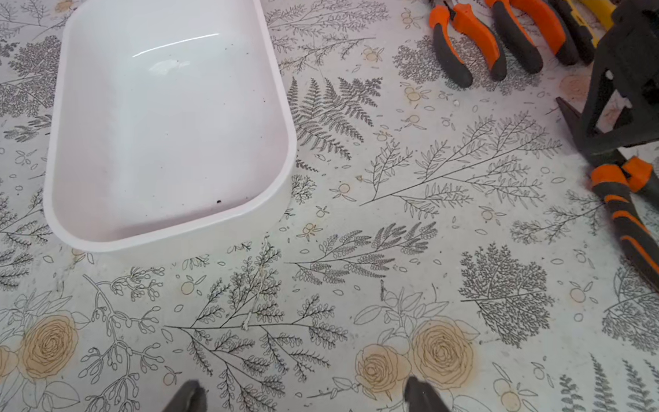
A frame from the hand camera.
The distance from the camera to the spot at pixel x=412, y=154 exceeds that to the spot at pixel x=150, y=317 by 3.9 centimeters.
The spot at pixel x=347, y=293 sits 25.7 centimeters from the camera.
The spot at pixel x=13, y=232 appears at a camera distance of 29.0 centimeters.
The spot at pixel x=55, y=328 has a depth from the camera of 25.7 centimeters.
